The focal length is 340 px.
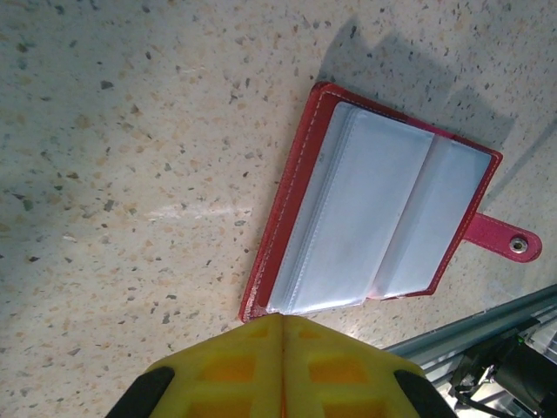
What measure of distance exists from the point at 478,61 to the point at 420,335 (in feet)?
0.738

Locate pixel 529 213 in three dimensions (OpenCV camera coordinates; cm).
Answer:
(22.5, 0.5, 30.0)

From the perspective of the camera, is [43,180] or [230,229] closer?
[43,180]

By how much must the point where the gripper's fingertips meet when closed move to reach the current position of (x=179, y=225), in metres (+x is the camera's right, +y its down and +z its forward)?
(-0.036, -0.028, 0.026)

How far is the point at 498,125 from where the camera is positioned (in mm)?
206

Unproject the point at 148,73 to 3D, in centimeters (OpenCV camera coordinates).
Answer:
(-3.6, -3.7, 9.3)

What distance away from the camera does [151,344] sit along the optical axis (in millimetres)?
134

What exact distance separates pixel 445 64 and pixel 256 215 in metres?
0.114

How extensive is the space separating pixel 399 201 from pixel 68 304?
5.66 inches

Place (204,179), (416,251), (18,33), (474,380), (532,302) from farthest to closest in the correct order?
(532,302) → (474,380) → (416,251) → (204,179) → (18,33)

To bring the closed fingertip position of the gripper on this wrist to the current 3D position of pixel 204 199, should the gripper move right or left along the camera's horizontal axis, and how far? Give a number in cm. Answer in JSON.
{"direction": "left", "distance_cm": 2.7}

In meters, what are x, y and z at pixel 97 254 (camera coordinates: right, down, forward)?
(-0.058, 0.015, 0.107)

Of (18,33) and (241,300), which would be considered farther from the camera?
(241,300)

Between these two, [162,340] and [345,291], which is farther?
[345,291]

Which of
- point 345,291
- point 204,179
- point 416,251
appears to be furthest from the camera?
point 416,251

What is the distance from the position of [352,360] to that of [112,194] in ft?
0.267

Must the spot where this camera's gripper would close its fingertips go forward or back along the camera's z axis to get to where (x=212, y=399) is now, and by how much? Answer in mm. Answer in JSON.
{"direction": "back", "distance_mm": 36}

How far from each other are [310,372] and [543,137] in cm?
27.6

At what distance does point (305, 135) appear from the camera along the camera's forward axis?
4.81 inches

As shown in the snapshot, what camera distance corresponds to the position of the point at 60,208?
9.6cm

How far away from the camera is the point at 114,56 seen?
0.287ft

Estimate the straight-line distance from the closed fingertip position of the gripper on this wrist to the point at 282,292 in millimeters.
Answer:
56

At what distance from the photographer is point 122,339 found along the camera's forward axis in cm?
12.6

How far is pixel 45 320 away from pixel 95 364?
0.093 feet

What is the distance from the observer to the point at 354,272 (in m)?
0.169

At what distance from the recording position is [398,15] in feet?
0.428

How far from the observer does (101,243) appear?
10.6 cm
